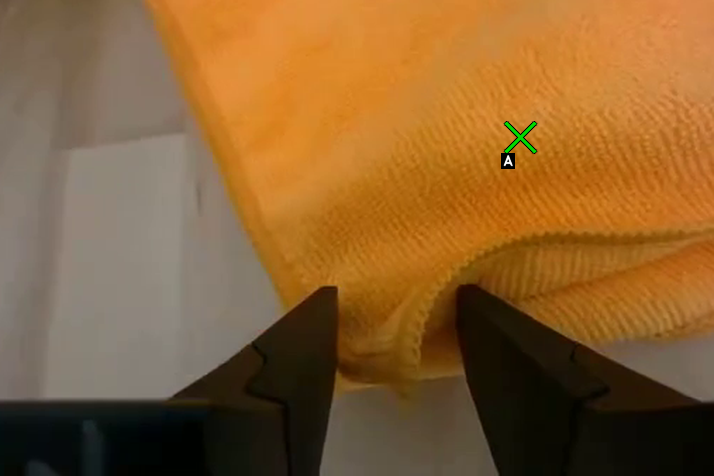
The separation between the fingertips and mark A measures 5 cm.
